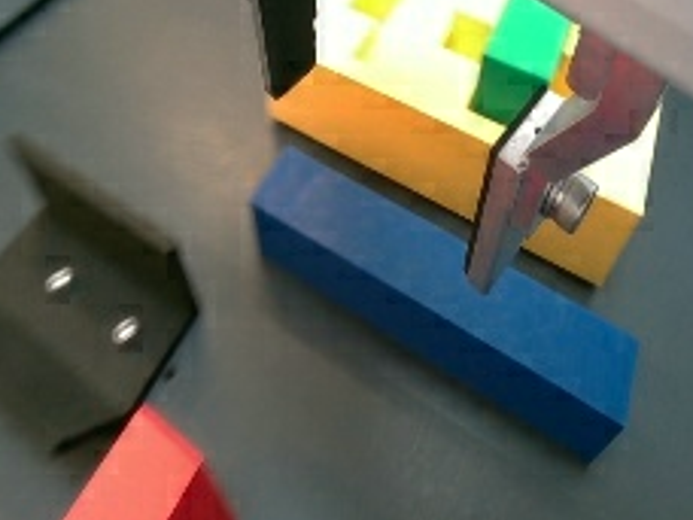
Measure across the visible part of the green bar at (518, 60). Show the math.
Physical size ≈ 3.5 cm
Opposite edges: (487, 45), (552, 77)
Size in pixels = sqrt((552 - 487)^2 + (77 - 45)^2) = 72 px
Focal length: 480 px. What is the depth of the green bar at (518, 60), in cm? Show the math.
Distance = focal length * physical size / size in pixels = 480 * 3.5 / 72 = 23.3 cm
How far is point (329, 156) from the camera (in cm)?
32.2
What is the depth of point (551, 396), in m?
0.218
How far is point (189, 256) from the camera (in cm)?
28.4
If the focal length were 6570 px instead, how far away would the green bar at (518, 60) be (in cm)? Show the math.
Distance = focal length * physical size / size in pixels = 6570 * 3.5 / 72 = 319.4 cm
